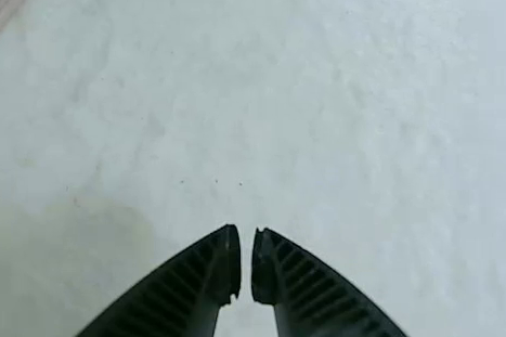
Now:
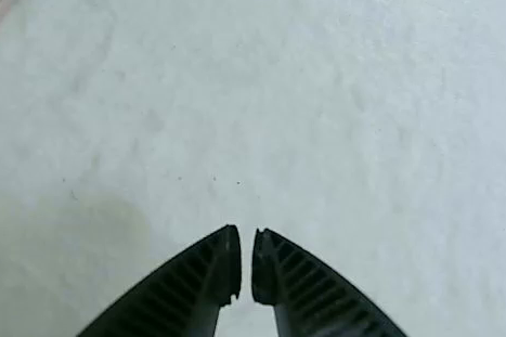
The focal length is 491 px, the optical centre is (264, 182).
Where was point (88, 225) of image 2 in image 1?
[92, 232]
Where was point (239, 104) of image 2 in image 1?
[239, 105]
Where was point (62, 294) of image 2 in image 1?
[69, 300]
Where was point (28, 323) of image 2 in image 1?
[37, 330]
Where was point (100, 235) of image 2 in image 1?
[104, 241]
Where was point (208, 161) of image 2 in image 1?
[210, 164]
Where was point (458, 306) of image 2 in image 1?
[466, 299]
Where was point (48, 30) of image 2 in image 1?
[47, 40]
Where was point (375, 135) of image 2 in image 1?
[376, 131]
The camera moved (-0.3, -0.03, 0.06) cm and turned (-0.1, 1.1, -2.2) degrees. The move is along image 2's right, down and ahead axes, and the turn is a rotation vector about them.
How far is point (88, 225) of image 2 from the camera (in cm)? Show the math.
Match in image 1: (92, 232)
Lens distortion: small
Corrected for the turn = (92, 232) rotated by (0.1, -1.1, 2.2) degrees = (80, 225)
Disparity in x = 80 - 88 = -8 px, too small to triangulate
Depth ≈ 18.5 cm
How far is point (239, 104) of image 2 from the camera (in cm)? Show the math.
Match in image 1: (239, 105)
Lens distortion: small
Corrected for the turn = (239, 105) rotated by (0.1, -1.1, 2.2) degrees = (233, 103)
Disparity in x = 233 - 239 = -6 px, too small to triangulate
Depth ≈ 23.0 cm
